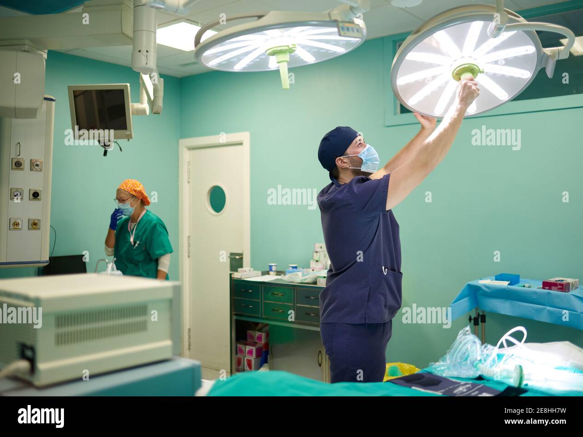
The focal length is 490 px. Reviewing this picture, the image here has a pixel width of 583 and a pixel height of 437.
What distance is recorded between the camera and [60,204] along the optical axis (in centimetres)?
395

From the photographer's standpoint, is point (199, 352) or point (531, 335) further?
point (199, 352)

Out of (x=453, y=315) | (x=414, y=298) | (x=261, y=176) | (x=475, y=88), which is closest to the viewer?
(x=475, y=88)

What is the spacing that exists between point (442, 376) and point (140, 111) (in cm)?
224

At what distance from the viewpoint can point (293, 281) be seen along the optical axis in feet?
12.0

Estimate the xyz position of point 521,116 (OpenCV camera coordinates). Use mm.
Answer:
(1498, -666, 3184)

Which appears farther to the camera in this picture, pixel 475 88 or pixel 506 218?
pixel 506 218

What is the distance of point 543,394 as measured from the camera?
4.85ft

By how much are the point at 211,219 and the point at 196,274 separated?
0.58 m

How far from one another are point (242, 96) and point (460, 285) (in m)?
2.52

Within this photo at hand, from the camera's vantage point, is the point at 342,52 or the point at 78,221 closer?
the point at 342,52

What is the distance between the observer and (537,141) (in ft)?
10.3

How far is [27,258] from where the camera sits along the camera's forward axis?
278 centimetres

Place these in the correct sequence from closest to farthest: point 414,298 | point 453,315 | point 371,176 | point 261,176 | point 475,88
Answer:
point 475,88, point 371,176, point 453,315, point 414,298, point 261,176

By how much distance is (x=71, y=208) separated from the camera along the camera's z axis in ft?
13.2

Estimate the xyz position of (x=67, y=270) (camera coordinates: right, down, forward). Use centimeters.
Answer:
(-172, 40, 377)

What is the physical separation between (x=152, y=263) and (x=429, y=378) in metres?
2.22

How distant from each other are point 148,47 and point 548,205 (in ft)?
8.58

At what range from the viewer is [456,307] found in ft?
9.31

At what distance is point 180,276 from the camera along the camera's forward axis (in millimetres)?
4853

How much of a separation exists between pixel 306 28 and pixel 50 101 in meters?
2.22

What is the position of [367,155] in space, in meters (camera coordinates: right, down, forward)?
(0.32, -0.26, 2.04)

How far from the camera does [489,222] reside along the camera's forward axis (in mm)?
3292
